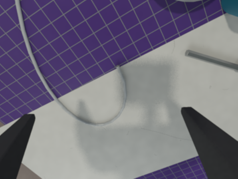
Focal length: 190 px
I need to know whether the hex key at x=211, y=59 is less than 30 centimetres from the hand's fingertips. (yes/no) Yes.
